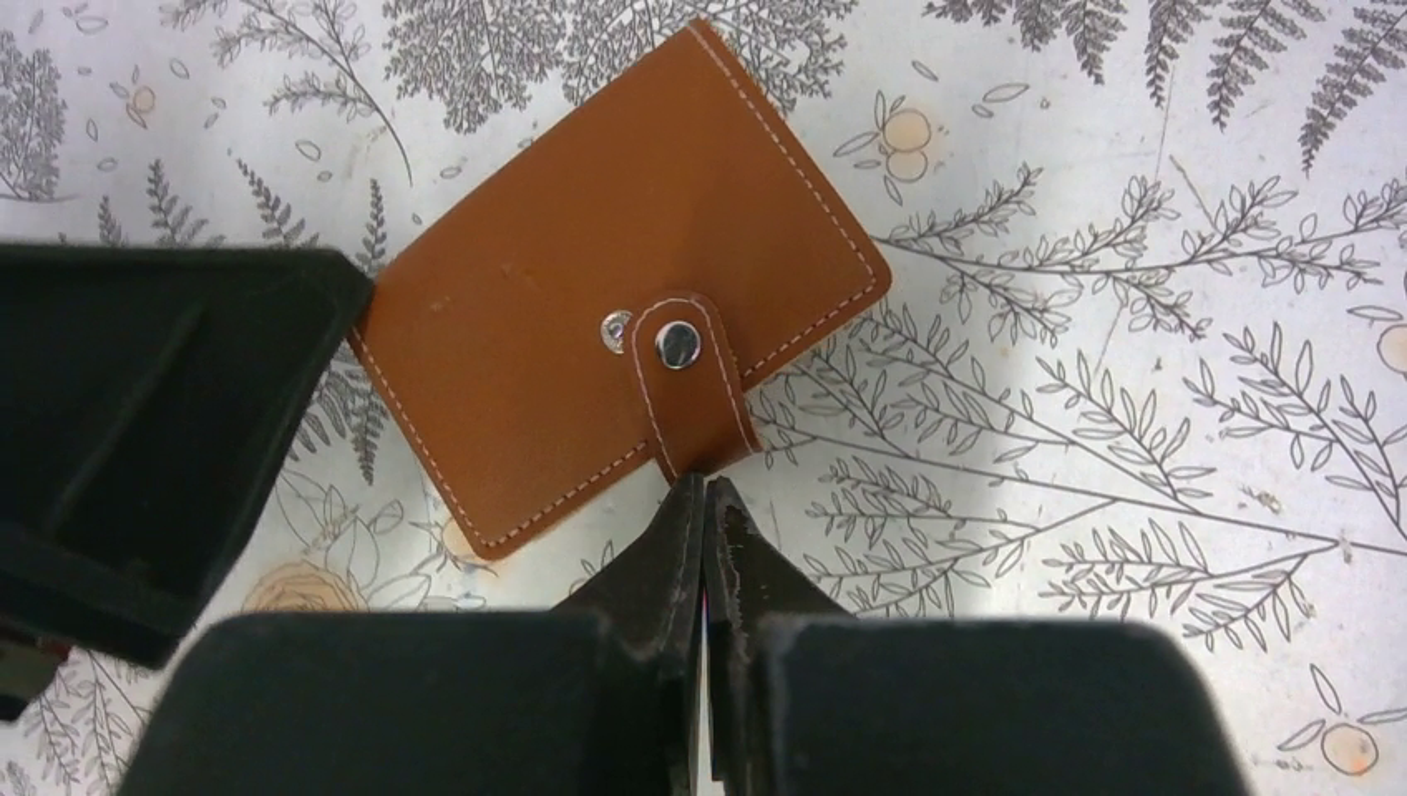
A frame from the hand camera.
From this photo, how wide is the card holder at 666,219 (cm)? Return JSON.
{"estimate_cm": 10.4}
How far back from the lens is the card holder at 666,219 (cm)? Return JSON.
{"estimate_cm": 14.9}
